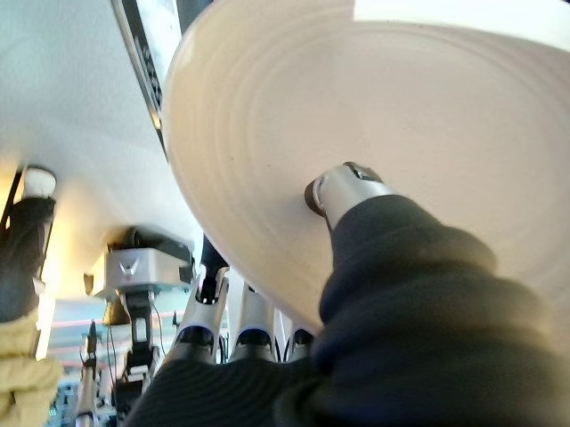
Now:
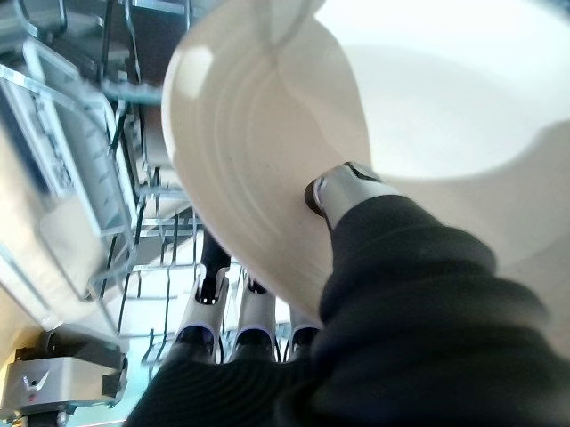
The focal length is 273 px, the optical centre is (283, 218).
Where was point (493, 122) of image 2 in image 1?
out of view
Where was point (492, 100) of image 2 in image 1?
out of view
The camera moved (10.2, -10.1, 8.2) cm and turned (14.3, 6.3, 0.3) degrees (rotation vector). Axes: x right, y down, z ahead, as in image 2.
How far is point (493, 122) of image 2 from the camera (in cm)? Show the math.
In image 1: out of view, so can't triangulate
Depth ≈ 14.4 cm
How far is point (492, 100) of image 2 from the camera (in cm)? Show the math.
In image 1: out of view, so can't triangulate
Depth ≈ 14.5 cm
